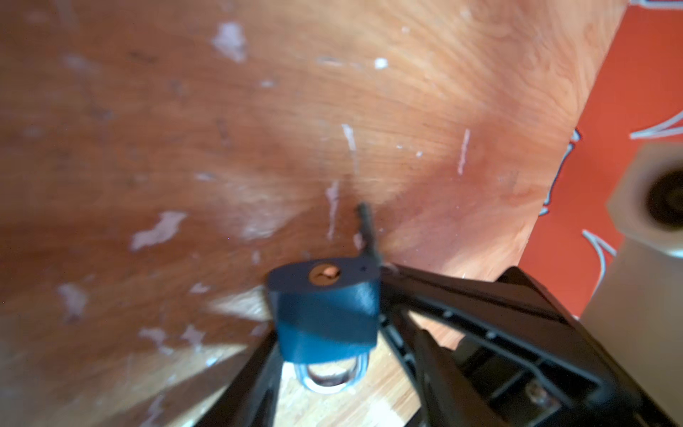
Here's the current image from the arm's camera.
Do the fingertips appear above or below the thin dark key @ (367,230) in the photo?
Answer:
below
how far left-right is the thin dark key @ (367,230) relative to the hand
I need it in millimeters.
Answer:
11 mm right
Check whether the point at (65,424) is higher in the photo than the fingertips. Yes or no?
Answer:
no
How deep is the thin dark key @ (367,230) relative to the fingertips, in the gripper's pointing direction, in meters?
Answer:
0.034 m
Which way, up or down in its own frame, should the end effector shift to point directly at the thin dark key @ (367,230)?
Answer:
up
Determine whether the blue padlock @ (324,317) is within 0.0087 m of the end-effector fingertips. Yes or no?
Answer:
no
